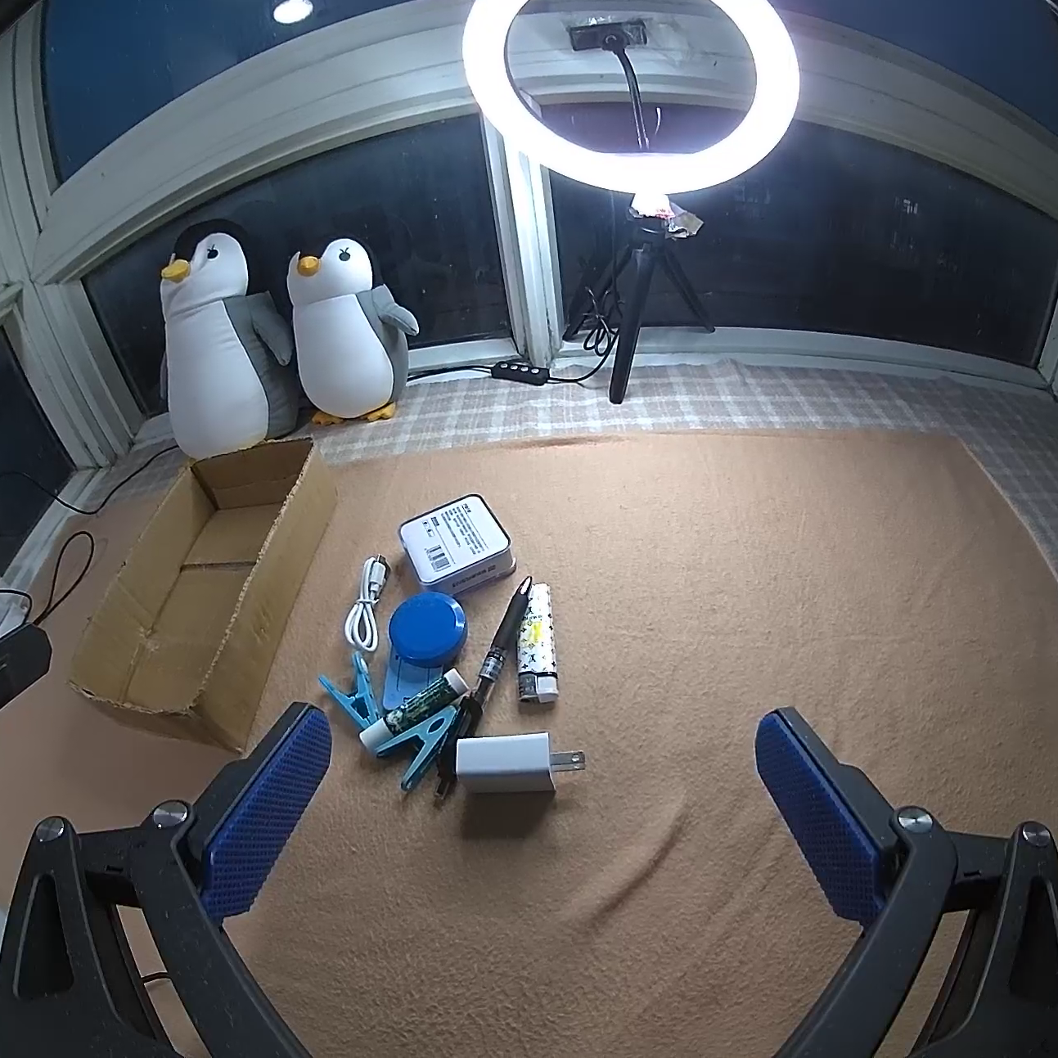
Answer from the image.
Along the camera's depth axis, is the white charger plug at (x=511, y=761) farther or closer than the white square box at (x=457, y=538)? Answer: Closer
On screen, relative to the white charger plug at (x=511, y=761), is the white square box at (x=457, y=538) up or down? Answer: Up
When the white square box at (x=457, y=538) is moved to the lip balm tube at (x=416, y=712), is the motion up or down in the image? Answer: Down
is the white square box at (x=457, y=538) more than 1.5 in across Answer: Yes
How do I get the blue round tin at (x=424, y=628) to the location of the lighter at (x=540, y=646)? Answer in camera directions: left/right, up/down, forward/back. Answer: Right 2.9 in, down 0.4 in, back 0.2 in
